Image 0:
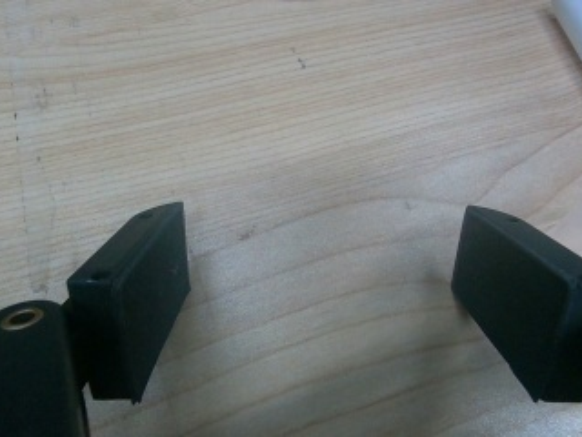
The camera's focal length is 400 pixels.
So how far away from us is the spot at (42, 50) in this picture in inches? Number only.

5.7

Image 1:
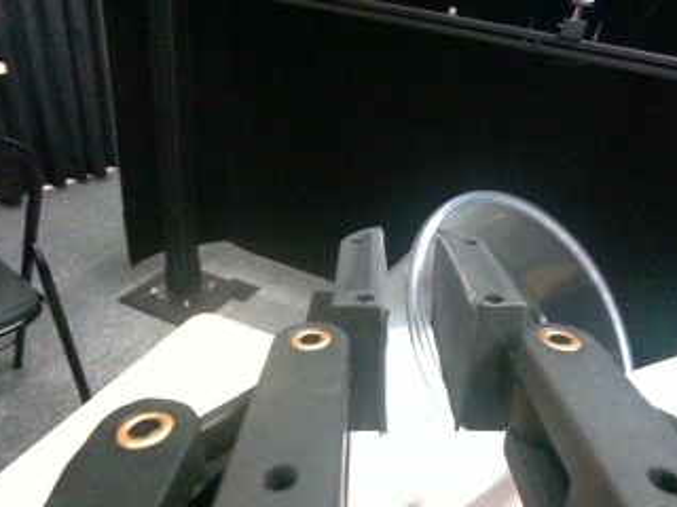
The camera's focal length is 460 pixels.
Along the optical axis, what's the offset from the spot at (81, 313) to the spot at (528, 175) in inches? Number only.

-17.3

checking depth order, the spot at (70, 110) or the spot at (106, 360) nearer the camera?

spot at (106, 360)

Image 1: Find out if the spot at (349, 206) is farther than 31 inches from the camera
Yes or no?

Yes.

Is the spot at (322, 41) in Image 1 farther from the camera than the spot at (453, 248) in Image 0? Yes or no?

Yes.

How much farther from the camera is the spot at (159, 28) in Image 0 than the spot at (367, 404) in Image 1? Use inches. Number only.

2.7

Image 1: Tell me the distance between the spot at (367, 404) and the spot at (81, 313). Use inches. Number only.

66.2

